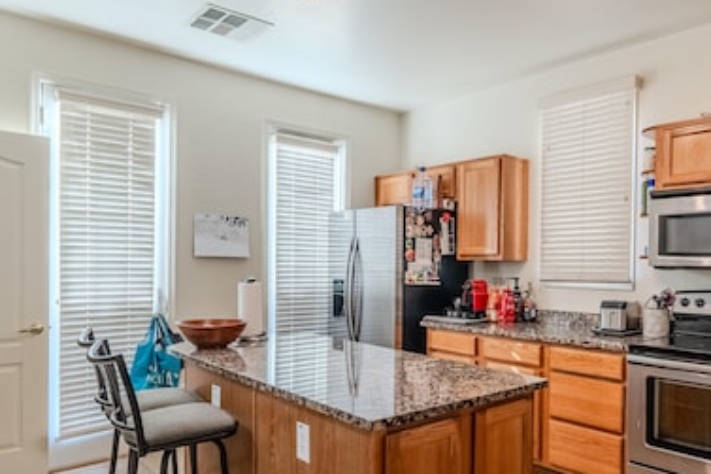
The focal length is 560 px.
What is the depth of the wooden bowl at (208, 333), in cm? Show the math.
Edge pixels: (178, 327), (246, 325)
True span ≈ 33.4 cm
Span in the image = √((246 - 178)² + (327 - 325)²) = 68 px
Distance from the camera = focal length · true span / span in the image = 560 · 33.4 / 68 = 275.1 cm
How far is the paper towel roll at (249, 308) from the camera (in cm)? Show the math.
Edge pixels: (251, 277), (251, 338)
True span ≈ 33.9 cm
Span in the image = 338 - 277 = 61 px
Distance from the camera = focal length · true span / span in the image = 560 · 33.9 / 61 = 311.2 cm
